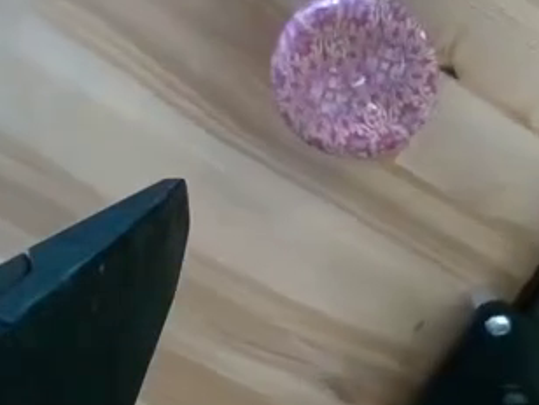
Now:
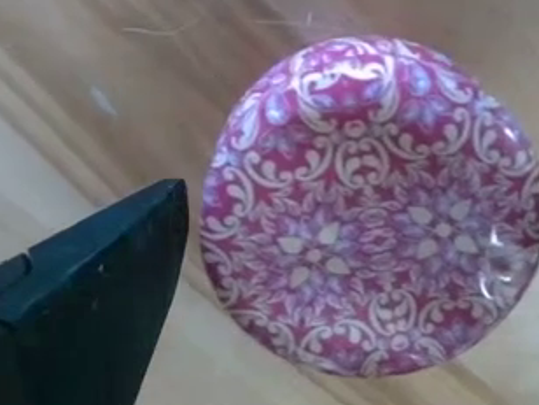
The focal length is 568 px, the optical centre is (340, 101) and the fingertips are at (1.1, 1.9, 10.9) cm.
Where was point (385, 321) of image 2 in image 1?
[373, 121]
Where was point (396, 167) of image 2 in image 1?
[352, 41]
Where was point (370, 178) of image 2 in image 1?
[343, 50]
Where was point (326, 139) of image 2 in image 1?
[317, 37]
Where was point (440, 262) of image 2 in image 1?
[389, 82]
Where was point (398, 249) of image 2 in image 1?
[367, 82]
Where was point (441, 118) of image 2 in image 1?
[365, 12]
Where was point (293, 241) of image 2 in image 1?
[317, 89]
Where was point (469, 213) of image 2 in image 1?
[393, 53]
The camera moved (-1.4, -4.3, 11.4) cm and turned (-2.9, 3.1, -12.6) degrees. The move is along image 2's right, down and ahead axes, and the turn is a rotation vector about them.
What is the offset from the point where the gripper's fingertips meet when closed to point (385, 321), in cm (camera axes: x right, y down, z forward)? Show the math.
Same point in image 1: (373, 121)
Lens distortion: small
Corrected for the turn = (373, 121) rotated by (2.9, -3.1, 12.6) degrees = (340, 96)
Parallax in y = 96 − 321 = -225 px
Pixels from centre = 96 − 101 = -5 px
Depth = (focal length × move down − pixels from centre × move ahead) / parallax = (568 × (-4.3) − (-5) × 11.4) / (-225) = (-2442.4 − (-57)) / (-225) = -2385.4 / (-225) = 10.6 cm
Right of the camera = (x − centre x) × depth / focal length = (385 − 340) × 10.6 / 568 = 0.8 cm
Down from the camera = (y − centre y) × depth / focal length = (321 − 101) × 10.6 / 568 = 4.1 cm
Offset = (right, down, depth) − fingertips = (0.8, 4.1, 10.6) − (1.1, 1.9, 10.9) = (-0.3, 2.2, -0.3) cm
Would closing now pinch that exact spot? no
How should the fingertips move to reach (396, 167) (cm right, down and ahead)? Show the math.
Same point in image 1: (352, 41)
Lens distortion: small
Corrected for the turn = (352, 41) rotated by (2.9, -3.1, 12.6) degrees = (338, 13)
Parallax in y = 13 − 167 = -154 px
Pixels from centre = 13 − 101 = -88 px
Depth = (focal length × move down − pixels from centre × move ahead) / parallax = (568 × (-4.3) − (-88) × 11.4) / (-154) = (-2442.4 − (-1003.2)) / (-154) = -1439.2 / (-154) = 9.3 cm
Right of the camera = (x − centre x) × depth / focal length = (396 − 340) × 9.3 / 568 = 0.9 cm
Down from the camera = (y − centre y) × depth / focal length = (167 − 101) × 9.3 / 568 = 1.1 cm
Offset = (right, down, depth) − fingertips = (0.9, 1.1, 9.3) − (1.1, 1.9, 10.9) = (-0.2, -0.8, -1.6) cm
Would closing now pinch that exact spot? maybe
